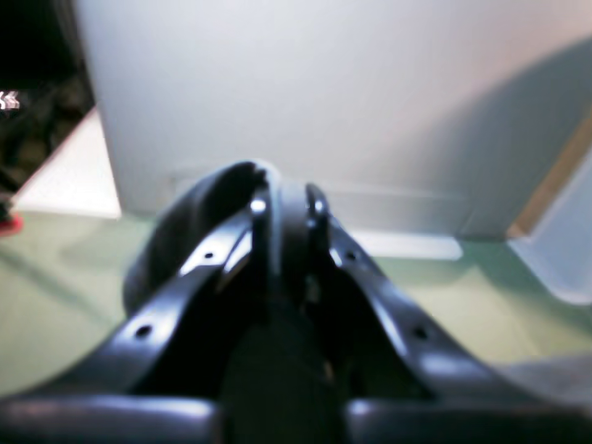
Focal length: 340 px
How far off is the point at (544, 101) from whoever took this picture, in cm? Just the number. 53.2
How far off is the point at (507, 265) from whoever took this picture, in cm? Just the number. 63.7
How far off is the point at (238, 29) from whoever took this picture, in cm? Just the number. 43.7
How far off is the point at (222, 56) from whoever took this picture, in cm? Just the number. 45.5
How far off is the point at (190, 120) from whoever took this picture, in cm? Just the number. 50.8
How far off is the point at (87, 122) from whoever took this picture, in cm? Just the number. 92.9
